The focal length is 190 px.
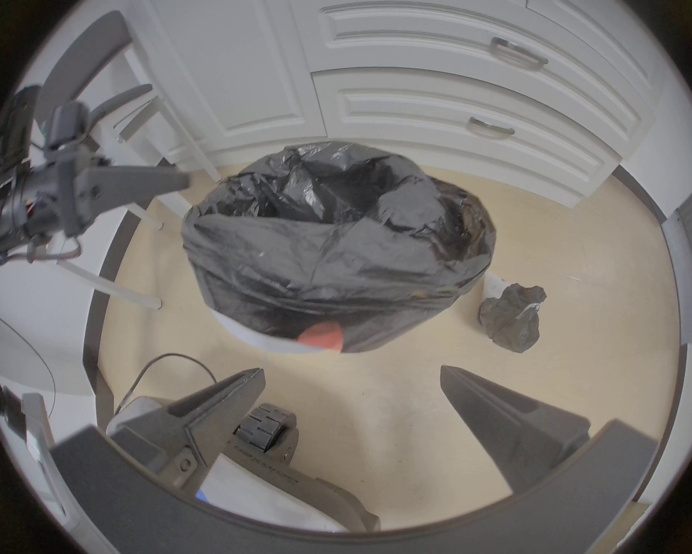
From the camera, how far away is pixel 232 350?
36.9 centimetres

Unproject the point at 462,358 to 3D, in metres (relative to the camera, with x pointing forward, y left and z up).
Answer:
(0.307, -0.219, -0.152)

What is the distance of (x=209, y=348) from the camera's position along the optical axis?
377 mm

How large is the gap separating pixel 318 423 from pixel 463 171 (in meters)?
0.70

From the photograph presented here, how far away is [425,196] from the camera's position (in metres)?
0.15

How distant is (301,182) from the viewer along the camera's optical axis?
0.23 meters

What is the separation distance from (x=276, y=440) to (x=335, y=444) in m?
0.13

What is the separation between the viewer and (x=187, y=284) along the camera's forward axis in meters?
0.45

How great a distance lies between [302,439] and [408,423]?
202 millimetres

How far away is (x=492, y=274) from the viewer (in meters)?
0.32

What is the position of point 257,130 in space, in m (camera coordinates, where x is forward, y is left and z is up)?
(0.443, 0.261, 0.430)

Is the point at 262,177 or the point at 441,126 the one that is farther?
the point at 441,126

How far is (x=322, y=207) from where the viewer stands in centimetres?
24.1

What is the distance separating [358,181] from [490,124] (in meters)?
0.38

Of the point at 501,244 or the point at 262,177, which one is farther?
the point at 501,244

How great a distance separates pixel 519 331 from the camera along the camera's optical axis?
169 mm

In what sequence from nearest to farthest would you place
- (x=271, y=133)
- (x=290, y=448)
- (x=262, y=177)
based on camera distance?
(x=262, y=177) → (x=290, y=448) → (x=271, y=133)

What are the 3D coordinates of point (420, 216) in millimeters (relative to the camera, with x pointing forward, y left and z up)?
(134, -56, 46)

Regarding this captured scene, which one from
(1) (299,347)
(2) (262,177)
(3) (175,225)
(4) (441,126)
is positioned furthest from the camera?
(3) (175,225)

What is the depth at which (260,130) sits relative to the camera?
44.4cm

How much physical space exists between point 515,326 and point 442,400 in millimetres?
199

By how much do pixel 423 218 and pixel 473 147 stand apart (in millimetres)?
430
